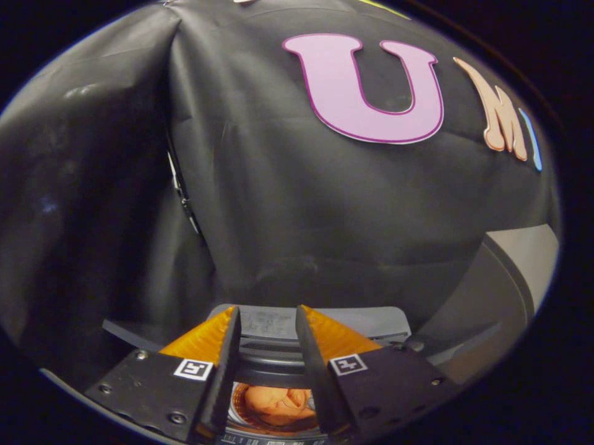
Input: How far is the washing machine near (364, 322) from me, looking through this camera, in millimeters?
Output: Roughly 270 mm
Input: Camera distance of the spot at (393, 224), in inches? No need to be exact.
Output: Roughly 13 in
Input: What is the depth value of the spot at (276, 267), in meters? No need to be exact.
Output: Roughly 0.40 m
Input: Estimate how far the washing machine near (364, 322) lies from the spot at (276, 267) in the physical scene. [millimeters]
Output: Roughly 213 mm
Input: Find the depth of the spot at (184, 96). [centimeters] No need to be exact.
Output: Roughly 22 cm
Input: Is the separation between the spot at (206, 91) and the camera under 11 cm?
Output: No
